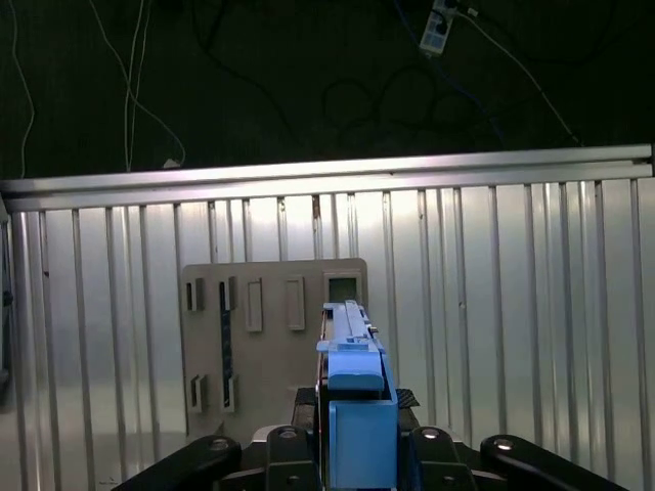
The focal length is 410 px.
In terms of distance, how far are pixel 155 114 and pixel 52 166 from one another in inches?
15.23

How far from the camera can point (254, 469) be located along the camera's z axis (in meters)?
0.104

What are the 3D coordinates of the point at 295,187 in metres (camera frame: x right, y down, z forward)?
(-0.035, -0.072, 0.461)

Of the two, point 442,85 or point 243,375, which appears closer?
point 243,375

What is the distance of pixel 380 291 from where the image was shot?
1.509 feet

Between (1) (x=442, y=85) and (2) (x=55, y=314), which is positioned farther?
(1) (x=442, y=85)

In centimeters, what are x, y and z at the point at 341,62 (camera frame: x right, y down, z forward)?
(4.9, -60.0, 128.4)

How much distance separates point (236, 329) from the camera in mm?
455

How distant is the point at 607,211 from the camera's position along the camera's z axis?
0.454 metres

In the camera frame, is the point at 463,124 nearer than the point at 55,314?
No

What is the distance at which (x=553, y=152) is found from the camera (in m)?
0.452

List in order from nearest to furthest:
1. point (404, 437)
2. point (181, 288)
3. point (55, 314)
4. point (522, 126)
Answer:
1. point (404, 437)
2. point (181, 288)
3. point (55, 314)
4. point (522, 126)

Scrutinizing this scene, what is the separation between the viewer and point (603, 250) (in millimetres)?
455

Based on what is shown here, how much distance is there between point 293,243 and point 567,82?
1.257 meters

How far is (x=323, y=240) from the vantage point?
1.512 ft

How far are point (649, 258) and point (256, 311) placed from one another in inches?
17.53

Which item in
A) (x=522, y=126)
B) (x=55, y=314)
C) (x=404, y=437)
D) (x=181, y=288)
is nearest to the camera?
(x=404, y=437)

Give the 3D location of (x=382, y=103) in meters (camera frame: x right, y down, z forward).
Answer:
(0.179, -0.468, 1.282)

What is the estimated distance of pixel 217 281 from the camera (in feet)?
1.487

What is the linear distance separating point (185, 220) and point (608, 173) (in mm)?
483

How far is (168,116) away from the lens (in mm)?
1308

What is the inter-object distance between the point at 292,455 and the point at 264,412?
1.266 feet

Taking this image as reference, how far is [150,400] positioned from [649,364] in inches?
22.40
